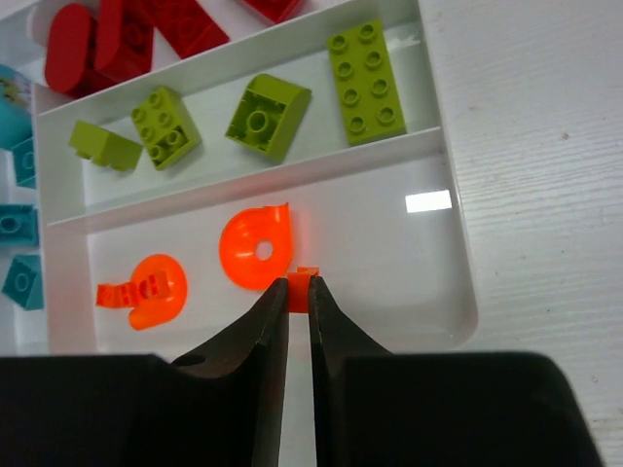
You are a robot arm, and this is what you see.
Prompt: How far back from the lens is the lime green brick @ (373, 116)? In millimetres, please. Digits only.
Response: 203

Prompt: Please work out how wide the lime green brick @ (373, 116) is. In millimetres, please. Digits only.
Response: 31

